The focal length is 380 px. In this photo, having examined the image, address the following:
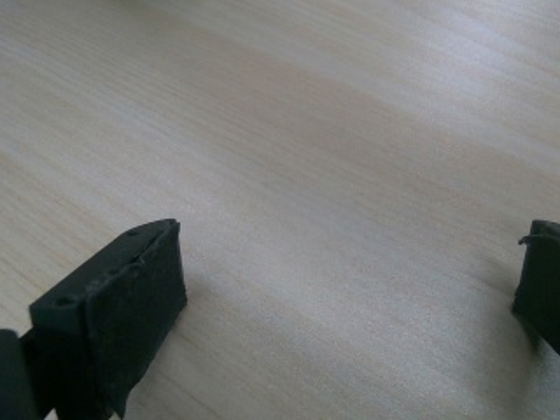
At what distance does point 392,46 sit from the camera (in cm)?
14.4

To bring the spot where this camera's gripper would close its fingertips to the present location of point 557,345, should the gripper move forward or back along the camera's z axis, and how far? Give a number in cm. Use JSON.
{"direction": "back", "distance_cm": 4.0}

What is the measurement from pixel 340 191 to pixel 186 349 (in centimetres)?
6.1

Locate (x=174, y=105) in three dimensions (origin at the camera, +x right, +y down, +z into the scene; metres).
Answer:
(-0.037, -0.037, 0.138)

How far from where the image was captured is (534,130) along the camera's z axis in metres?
0.12

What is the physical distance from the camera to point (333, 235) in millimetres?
110

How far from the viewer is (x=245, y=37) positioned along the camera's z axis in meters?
0.15

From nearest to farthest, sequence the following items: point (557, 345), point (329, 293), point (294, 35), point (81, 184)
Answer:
1. point (557, 345)
2. point (329, 293)
3. point (81, 184)
4. point (294, 35)

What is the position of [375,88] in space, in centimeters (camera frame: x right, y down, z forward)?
(3.5, -4.4, 13.5)

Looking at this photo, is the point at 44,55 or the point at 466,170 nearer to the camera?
the point at 466,170

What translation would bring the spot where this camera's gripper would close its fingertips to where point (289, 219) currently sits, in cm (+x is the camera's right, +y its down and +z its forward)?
(-1.6, -0.4, 0.2)

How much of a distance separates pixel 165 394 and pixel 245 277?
0.03m

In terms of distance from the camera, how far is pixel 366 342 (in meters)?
0.10

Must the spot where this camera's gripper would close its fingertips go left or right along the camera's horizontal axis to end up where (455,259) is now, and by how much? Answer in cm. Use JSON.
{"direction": "right", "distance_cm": 3.0}

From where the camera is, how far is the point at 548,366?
0.290ft

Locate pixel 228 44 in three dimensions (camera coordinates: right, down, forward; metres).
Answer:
(-0.020, -0.065, 0.151)

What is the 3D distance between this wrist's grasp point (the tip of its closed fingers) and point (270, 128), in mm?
45

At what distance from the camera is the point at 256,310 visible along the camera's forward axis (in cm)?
10.2

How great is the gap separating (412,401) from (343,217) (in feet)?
0.17

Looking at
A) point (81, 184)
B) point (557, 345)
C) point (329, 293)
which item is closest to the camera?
point (557, 345)

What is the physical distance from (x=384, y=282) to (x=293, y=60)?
91mm

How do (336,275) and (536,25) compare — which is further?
(536,25)

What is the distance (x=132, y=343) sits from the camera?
0.228 feet

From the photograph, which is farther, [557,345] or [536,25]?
[536,25]

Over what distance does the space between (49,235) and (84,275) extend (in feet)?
0.21

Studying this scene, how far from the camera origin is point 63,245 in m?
0.12

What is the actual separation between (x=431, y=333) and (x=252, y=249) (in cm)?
5.3
